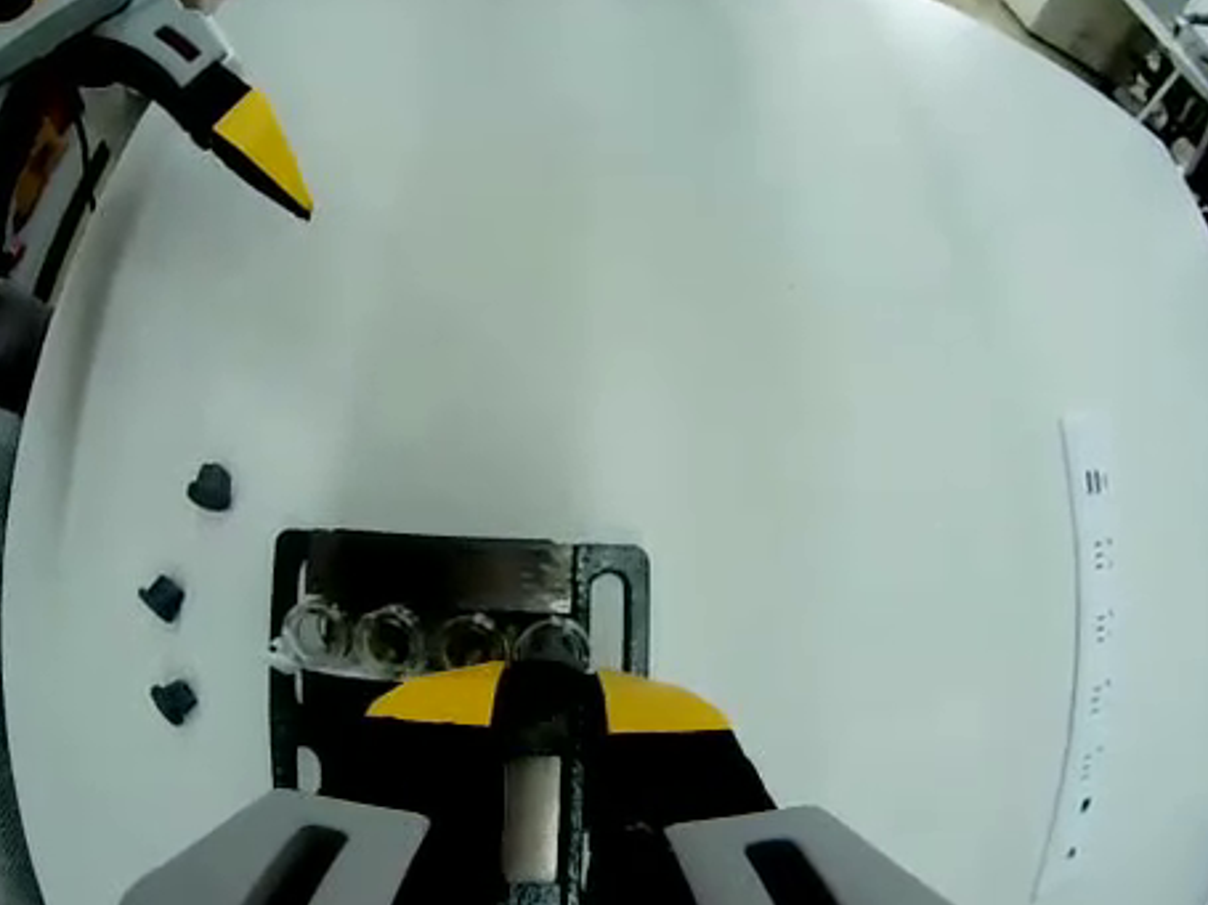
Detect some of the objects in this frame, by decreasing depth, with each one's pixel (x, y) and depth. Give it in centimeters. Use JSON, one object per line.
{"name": "small black cap", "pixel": [211, 489], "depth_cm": 19.3}
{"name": "small black cap", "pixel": [163, 595], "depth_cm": 18.0}
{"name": "small black cap", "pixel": [176, 701], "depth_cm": 16.6}

